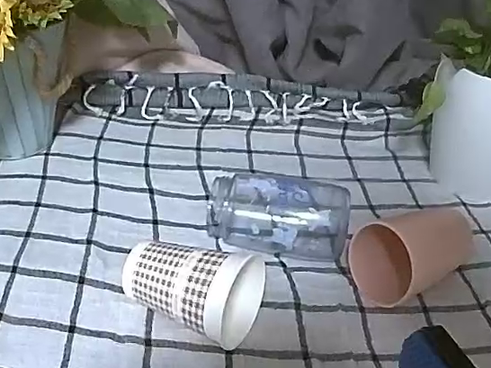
Query: Which way, left or right, should the white pot near (485, 126) be dragged across the image to reach the pink cup near (410, 252)?
Result: left
Query: Looking at the picture, would you say the brown checked paper cup near (210, 292) is left or right of the pink cup near (410, 252)?
Result: left
Query: To put the white pot near (485, 126) at the pink cup near (410, 252), which way in the frame must it move? Answer with up or down.
Result: down
Query: Check this for me: is the brown checked paper cup near (210, 292) narrower than 5 inches? (yes/no)
Result: yes
Query: Starting from the brown checked paper cup near (210, 292), which way in the image do you go to reach the white pot near (485, 126): up or down?
Result: up
